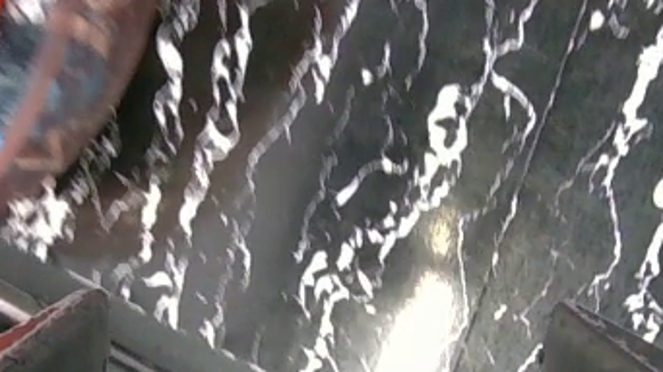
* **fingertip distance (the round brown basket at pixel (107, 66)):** 39.6 cm
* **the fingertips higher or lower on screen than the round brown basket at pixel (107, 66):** lower
